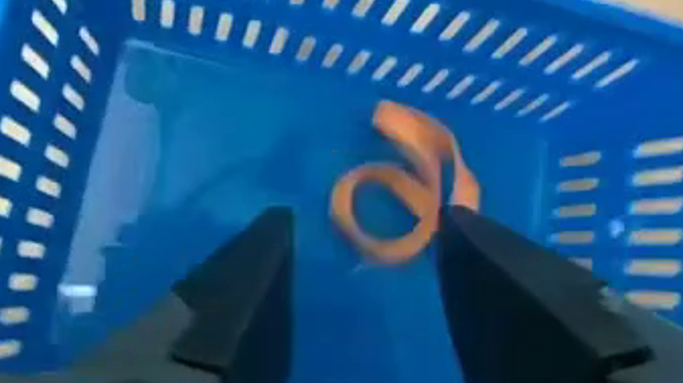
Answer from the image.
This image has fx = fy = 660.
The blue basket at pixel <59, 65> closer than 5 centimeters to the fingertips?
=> Nope.
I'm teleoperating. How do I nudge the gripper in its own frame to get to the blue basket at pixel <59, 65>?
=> 6.2 centimeters to the left / 2.1 centimeters up / 3.7 centimeters forward.
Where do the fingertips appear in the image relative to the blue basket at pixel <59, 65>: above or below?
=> Below.
